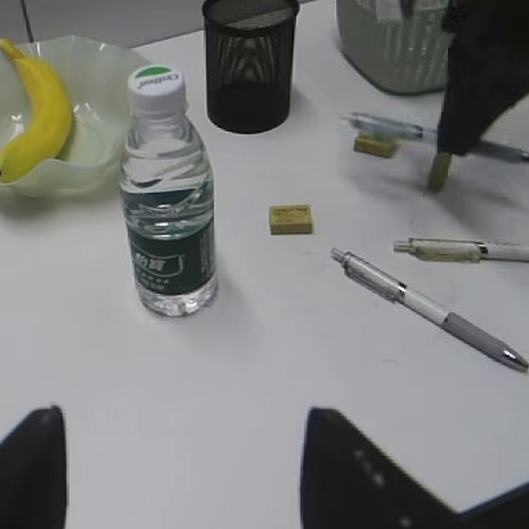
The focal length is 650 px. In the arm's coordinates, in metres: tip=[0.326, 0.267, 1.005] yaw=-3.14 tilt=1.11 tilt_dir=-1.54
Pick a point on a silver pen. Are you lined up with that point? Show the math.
Silver pen: at (360, 270)
Going straight down, the gripper lands: below the image
Error right in the image ≈ 0.121 m
Error up in the image ≈ 0.263 m
Image right, in the arm's axes = (cos(yaw), sin(yaw)) = (cos(-3.14), sin(-3.14)) = (-1.000, -0.002)
Image up, in the arm's axes = (-sin(yaw), cos(yaw)) = (0.002, -1.000)
Move = error right × image right + error up × image up = 0.121 × (-1.000, -0.002) + 0.263 × (0.002, -1.000) = (-0.120, -0.263) m
Goal = tip + move = (0.326, 0.267) + (-0.120, -0.263) = (0.206, 0.004) m
Distance to move = √((-0.120)² + (-0.263)²) = 0.289 m
Lined up (within 0.02 m)? 0.289 ≥ 0.02, so no
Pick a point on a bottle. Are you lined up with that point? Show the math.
Bottle: at (165, 170)
Going straight down, the gripper lands: below the image
Error right in the image ≈ -0.013 m
Error up in the image ≈ 0.240 m
Image right, in the arm's axes = (cos(yaw), sin(yaw)) = (cos(-3.14), sin(-3.14)) = (-1.000, -0.002)
Image up, in the arm's axes = (-sin(yaw), cos(yaw)) = (0.002, -1.000)
Move = error right × image right + error up × image up = -0.013 × (-1.000, -0.002) + 0.240 × (0.002, -1.000) = (0.013, -0.240) m
Goal = tip + move = (0.326, 0.267) + (0.013, -0.240) = (0.339, 0.027) m
Distance to move = √(0.013² + (-0.240)²) = 0.240 m
Lined up (within 0.02 m)? 0.240 ≥ 0.02, so no
